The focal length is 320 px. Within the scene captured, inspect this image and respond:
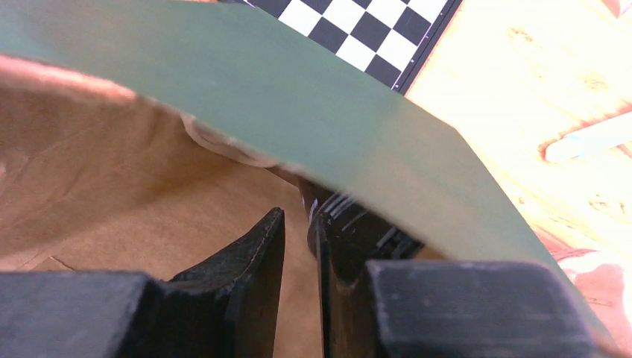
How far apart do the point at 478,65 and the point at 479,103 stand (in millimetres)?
47

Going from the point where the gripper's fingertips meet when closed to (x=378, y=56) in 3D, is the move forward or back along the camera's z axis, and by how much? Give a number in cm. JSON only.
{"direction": "forward", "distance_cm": 19.9}

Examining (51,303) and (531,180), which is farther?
(531,180)

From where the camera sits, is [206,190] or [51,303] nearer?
[51,303]

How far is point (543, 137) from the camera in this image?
0.39 m

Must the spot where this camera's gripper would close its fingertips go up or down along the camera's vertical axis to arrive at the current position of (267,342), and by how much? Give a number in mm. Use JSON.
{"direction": "down", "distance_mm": 40}

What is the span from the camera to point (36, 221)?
0.16m

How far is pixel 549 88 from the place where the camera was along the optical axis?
398 millimetres

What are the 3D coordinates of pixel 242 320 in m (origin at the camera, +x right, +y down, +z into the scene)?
(-0.016, 0.033, 0.073)

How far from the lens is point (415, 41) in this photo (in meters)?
0.36

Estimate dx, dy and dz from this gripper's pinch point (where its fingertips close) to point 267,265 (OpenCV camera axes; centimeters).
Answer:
(-0.9, 1.2, -4.2)

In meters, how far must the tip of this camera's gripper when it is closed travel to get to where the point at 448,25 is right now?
0.35

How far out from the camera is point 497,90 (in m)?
0.39

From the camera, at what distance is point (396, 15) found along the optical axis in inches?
14.05

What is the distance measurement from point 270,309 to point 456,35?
39.6cm

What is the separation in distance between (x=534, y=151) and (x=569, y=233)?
0.350ft

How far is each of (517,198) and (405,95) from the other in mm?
183

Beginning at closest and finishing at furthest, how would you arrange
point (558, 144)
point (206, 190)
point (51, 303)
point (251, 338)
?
point (51, 303) < point (251, 338) < point (206, 190) < point (558, 144)

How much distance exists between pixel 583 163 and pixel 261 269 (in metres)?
0.46

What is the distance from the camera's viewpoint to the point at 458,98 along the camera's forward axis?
378mm

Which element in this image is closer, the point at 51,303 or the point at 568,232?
the point at 51,303

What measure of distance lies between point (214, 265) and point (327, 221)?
52 millimetres

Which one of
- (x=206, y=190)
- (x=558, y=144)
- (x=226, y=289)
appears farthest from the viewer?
(x=558, y=144)

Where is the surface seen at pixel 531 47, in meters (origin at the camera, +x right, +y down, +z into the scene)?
(0.276, -0.164, 0.401)

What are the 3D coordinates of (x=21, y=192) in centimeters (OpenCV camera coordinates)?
(-14.2, 0.8, 15.4)

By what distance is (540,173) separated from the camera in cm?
38.5

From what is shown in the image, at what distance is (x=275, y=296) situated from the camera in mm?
131
